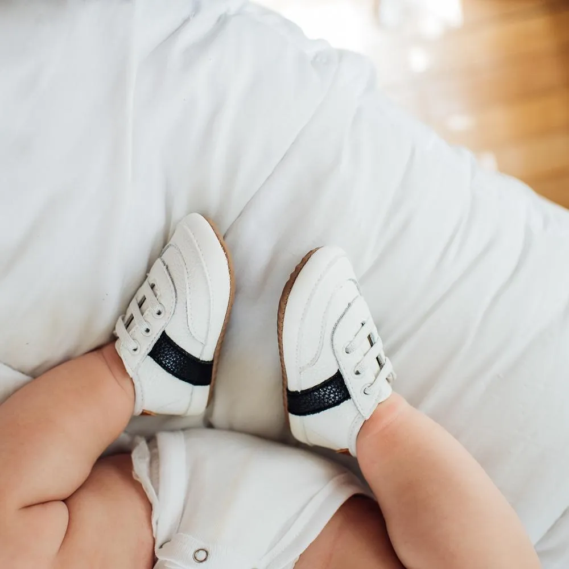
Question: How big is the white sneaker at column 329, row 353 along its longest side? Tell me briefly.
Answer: around 4.6 inches

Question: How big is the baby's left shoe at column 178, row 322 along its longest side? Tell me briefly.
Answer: around 4.6 inches

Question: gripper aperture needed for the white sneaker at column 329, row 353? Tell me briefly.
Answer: Maybe 2.3 inches.

